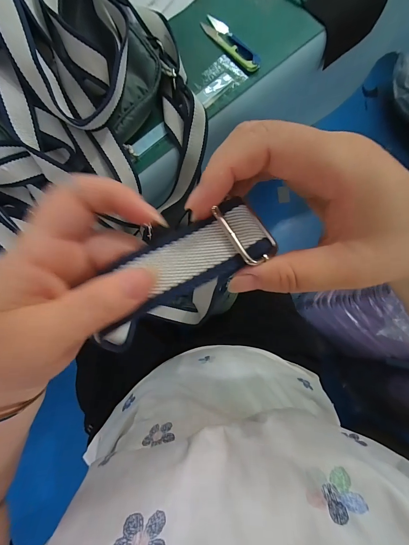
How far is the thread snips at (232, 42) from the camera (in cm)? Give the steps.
Edges: (206, 17), (259, 68)
True span ≈ 10.7 cm
Span in pixels = √((259 − 206)² + (68 − 17)²) = 74 px
Focal length ≈ 260 px
Distance from the camera = focal length × true span ÷ span in pixels = 260 × 10.7 ÷ 74 = 37.6 cm
